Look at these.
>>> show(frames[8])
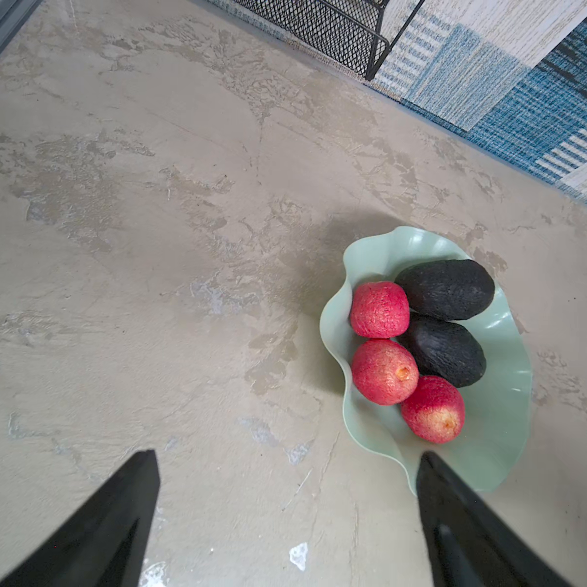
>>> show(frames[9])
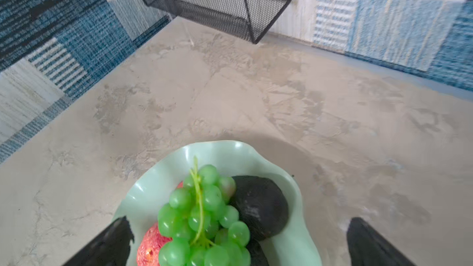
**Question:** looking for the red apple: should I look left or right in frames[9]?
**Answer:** Left

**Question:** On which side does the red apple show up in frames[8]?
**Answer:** Right

